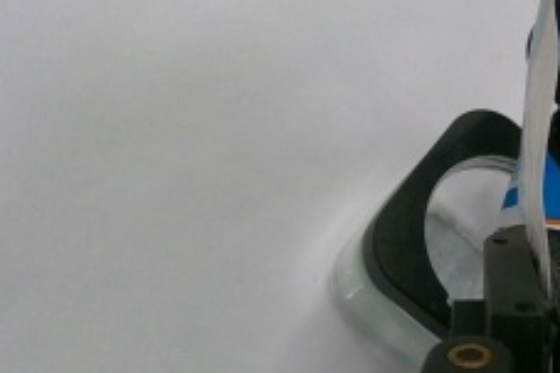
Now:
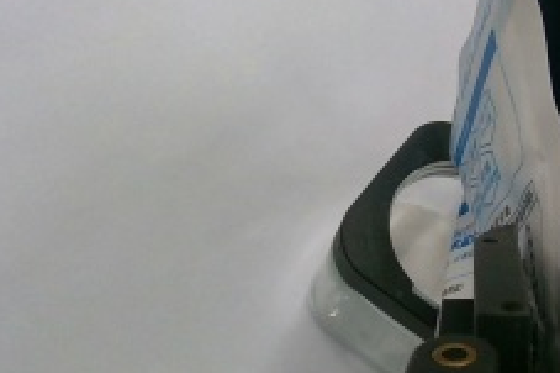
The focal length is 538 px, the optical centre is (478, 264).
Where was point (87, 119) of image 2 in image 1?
[99, 78]
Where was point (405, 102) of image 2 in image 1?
[438, 70]
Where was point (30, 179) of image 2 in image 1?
[40, 143]
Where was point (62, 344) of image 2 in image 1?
[76, 323]
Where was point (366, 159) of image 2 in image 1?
[394, 132]
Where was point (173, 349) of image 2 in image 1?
[190, 332]
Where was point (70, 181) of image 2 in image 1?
[81, 147]
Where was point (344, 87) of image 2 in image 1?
[373, 51]
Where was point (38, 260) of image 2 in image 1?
[49, 233]
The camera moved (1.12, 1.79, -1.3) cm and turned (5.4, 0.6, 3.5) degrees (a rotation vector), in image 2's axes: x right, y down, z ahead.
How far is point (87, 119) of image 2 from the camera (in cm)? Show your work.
In image 1: (99, 78)
Lens distortion: small
Corrected for the turn = (99, 78) rotated by (-5.4, -0.6, -3.5) degrees = (91, 155)
Shift in y = 155 − 119 = 36 px
Pixels from centre = 155 − 264 = -109 px
Depth = (focal length × move down − pixels from centre × move ahead) / shift = (538 × 1.79 − (-109) × (-1.3)) / 36 = (963.02 − 141.7) / 36 = 821.32 / 36 = 22.8 cm
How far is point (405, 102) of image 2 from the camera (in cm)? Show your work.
In image 1: (438, 70)
Lens distortion: small
Corrected for the turn = (438, 70) rotated by (-5.4, -0.6, -3.5) degrees = (424, 128)
Shift in y = 128 − 102 = 26 px
Pixels from centre = 128 − 264 = -136 px
Depth = (focal length × move down − pixels from centre × move ahead) / shift = (538 × 1.79 − (-136) × (-1.3)) / 26 = (963.02 − 176.8) / 26 = 786.22 / 26 = 30.2 cm
